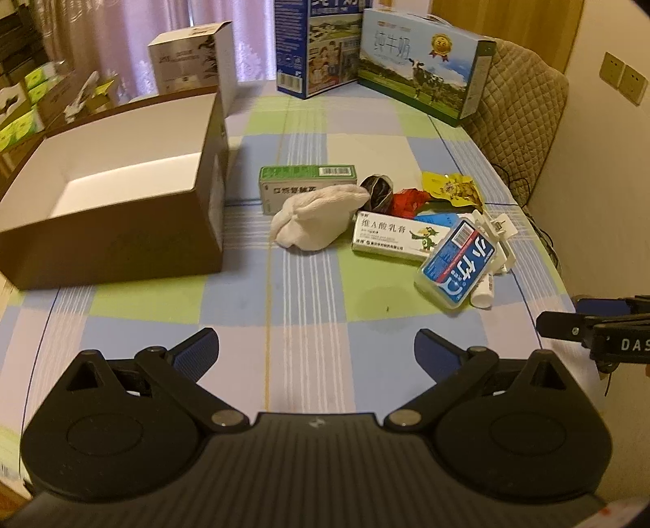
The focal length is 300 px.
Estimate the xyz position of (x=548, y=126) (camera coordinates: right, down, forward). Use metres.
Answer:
(0.700, -0.396, 0.653)

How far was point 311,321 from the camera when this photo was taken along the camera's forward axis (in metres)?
0.280

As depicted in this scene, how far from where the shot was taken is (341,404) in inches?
9.10

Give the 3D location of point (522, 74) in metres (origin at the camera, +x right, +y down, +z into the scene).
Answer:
(0.545, -0.487, 0.557)

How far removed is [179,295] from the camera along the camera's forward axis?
11.45 inches

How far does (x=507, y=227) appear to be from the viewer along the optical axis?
1.015 ft

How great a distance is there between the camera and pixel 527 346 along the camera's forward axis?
0.258 metres

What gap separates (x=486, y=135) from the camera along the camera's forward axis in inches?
27.38

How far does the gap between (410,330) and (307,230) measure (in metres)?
0.142

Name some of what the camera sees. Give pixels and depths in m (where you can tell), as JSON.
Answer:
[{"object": "white ointment box", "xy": [392, 240], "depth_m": 0.310}, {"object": "grey-white box", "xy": [191, 61], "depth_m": 0.412}, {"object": "green carton", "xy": [307, 183], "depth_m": 0.335}, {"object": "open brown box", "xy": [114, 211], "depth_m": 0.215}, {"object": "blue-labelled clear case", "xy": [457, 264]}, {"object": "white cloth", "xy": [317, 221], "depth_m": 0.302}]

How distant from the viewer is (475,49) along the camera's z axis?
39.1 cm

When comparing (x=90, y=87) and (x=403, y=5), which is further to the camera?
(x=90, y=87)

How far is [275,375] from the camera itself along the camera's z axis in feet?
0.808

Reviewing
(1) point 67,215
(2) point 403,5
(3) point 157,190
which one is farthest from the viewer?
(2) point 403,5

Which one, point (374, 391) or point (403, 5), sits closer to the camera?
point (374, 391)

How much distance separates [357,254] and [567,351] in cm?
28.3

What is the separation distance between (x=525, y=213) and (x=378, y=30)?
750 millimetres

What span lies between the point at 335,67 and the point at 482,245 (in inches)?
20.38
